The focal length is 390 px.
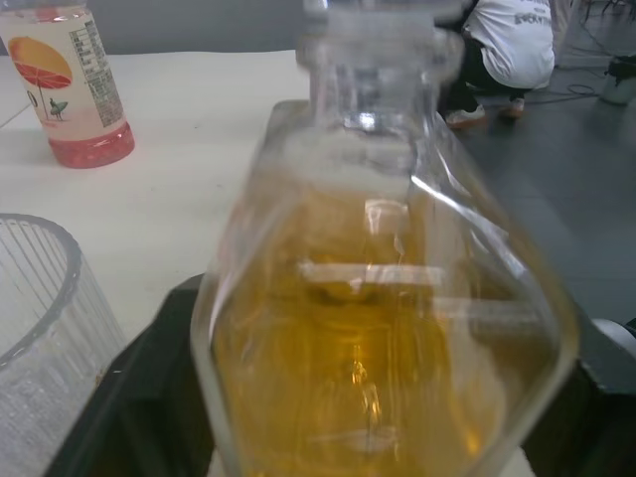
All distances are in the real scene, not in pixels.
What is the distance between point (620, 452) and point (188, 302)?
6.8 cm

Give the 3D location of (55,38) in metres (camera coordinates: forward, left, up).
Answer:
(0.262, 0.176, 0.134)

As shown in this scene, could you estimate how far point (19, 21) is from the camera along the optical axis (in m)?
0.252

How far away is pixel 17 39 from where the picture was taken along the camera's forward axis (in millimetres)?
259

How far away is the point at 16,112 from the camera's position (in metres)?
0.394

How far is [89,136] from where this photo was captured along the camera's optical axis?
0.301 meters

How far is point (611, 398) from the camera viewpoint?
0.052 m

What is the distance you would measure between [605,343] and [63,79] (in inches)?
13.24

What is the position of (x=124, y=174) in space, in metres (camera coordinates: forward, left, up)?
(0.308, 0.151, 0.050)

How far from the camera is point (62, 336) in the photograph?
8.5cm

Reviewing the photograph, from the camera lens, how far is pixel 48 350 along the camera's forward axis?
0.269 ft

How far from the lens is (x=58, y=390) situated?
0.087m

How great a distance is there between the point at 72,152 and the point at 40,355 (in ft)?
0.905

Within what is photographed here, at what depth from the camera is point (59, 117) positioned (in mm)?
288

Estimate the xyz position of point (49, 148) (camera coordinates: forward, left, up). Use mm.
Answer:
(339, 232, 77)
